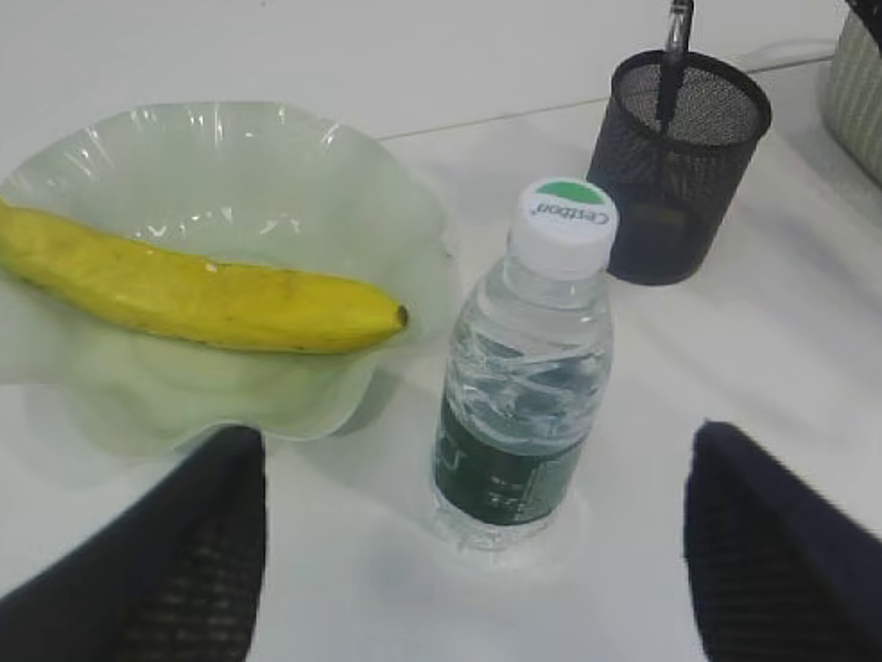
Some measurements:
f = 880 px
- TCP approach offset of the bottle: 16.3 centimetres.
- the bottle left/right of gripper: Right.
